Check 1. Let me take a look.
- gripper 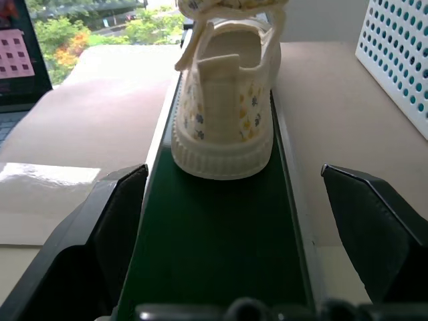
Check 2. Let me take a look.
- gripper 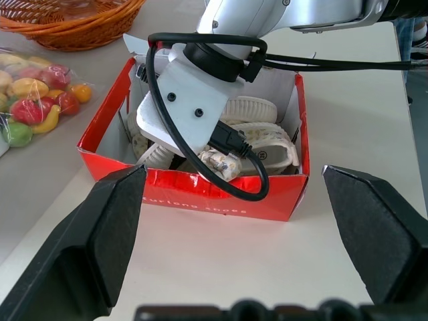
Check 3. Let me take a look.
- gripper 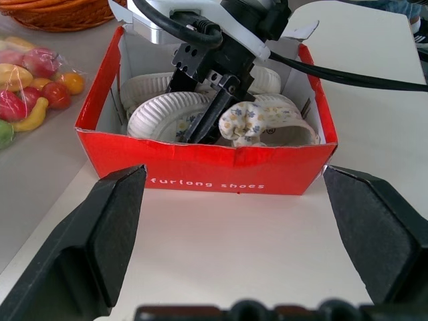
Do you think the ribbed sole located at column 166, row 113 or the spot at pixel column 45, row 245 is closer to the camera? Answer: the spot at pixel column 45, row 245
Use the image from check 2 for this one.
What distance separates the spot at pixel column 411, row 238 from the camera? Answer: 60 mm
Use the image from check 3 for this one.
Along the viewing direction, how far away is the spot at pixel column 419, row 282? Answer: 61 mm
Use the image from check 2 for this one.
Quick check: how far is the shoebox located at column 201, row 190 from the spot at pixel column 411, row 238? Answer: 177 mm
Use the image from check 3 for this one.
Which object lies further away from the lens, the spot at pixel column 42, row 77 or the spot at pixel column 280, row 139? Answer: the spot at pixel column 42, row 77
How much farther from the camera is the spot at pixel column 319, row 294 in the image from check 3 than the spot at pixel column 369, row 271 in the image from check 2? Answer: 131 mm
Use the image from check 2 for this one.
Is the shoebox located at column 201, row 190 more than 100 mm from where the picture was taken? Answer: yes
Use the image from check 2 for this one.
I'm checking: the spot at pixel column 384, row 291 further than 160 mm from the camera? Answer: no
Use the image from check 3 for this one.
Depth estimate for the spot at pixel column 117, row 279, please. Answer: 72 mm
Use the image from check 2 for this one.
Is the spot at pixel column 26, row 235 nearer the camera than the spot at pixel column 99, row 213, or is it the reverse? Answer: the spot at pixel column 99, row 213
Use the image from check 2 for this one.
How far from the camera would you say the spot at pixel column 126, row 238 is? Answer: 79 mm
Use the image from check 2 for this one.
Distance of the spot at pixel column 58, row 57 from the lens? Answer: 437 mm
